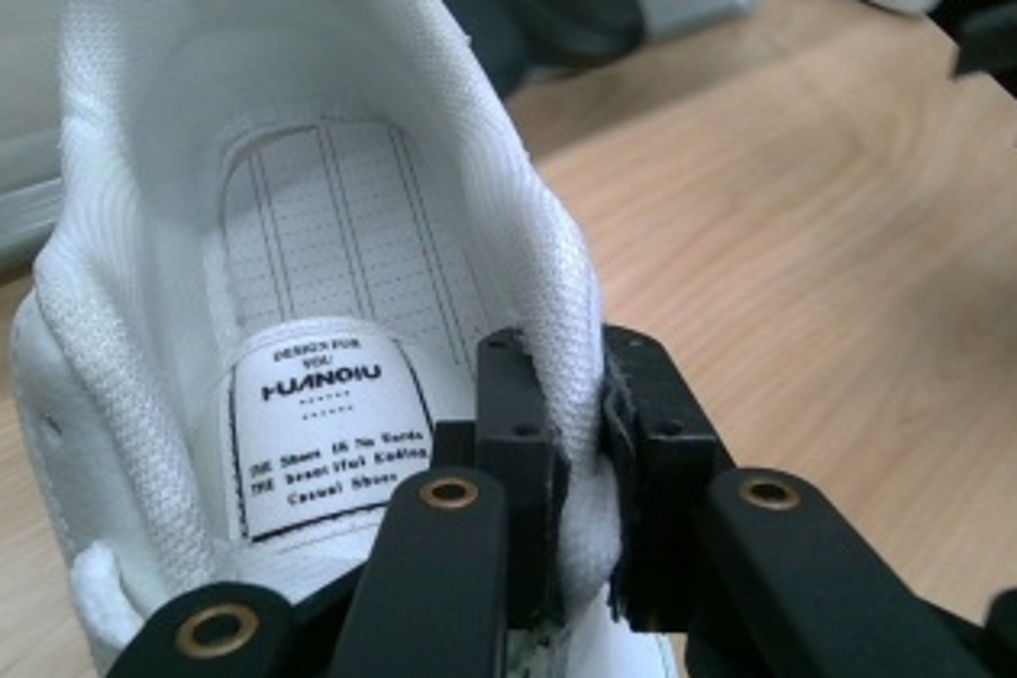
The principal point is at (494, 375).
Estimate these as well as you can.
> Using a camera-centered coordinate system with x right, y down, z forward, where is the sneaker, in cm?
(-4.4, -2.1, 15.7)
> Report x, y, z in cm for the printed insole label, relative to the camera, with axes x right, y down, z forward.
(-2.8, 1.0, 12.1)
